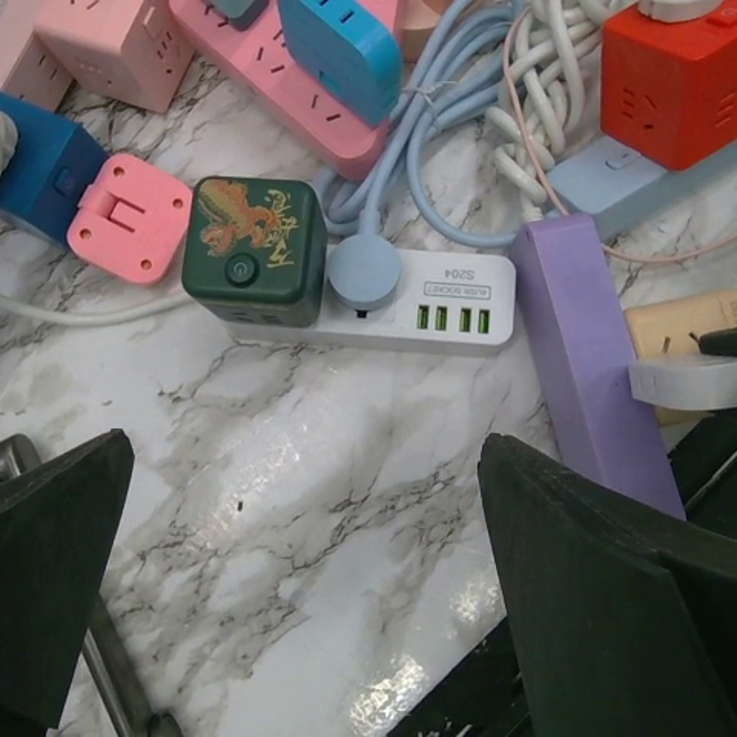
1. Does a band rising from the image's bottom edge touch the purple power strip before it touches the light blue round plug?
Yes.
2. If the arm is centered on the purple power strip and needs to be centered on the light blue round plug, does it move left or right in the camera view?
Left.
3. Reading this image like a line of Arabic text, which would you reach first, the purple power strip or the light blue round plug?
The purple power strip.
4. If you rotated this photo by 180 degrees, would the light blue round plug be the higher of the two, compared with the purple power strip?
No.
